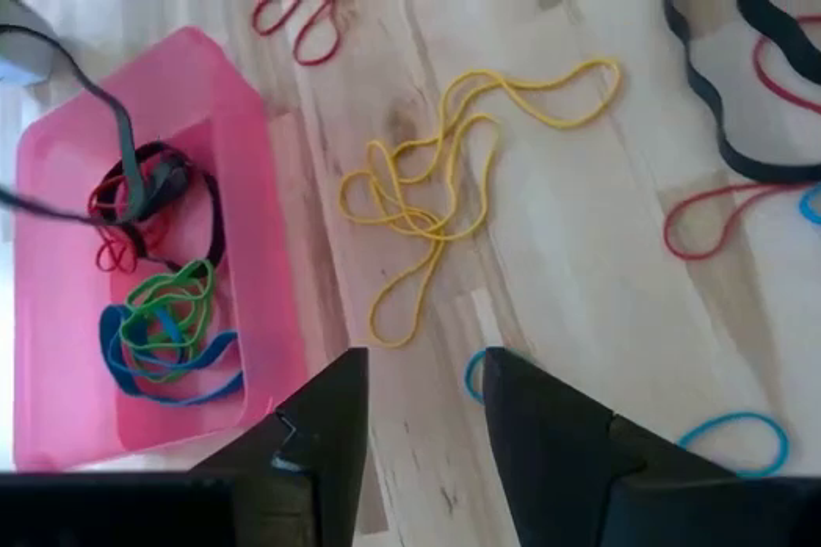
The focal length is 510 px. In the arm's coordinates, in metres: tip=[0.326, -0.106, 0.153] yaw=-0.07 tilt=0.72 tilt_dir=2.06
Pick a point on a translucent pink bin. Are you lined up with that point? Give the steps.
Translucent pink bin: at (191, 102)
Going straight down, the gripper lands at: (549, 396)
Error right in the picture ≈ -0.243 m
Error up in the picture ≈ 0.221 m
Picture right, in the arm's axes = (cos(yaw), sin(yaw)) = (cos(-0.07), sin(-0.07)) = (0.998, -0.070)
Picture up, in the arm's axes = (-sin(yaw), cos(yaw)) = (0.070, 0.998)
Move = error right × picture right + error up × picture up = -0.243 × (0.998, -0.070) + 0.221 × (0.070, 0.998) = (-0.227, 0.238) m
Goal = tip + move = (0.326, -0.106) + (-0.227, 0.238) = (0.099, 0.132) m
Length of the move = √((-0.227)² + 0.238²) = 0.329 m
Lined up (within 0.02 m)? 0.329 ≥ 0.02, so no
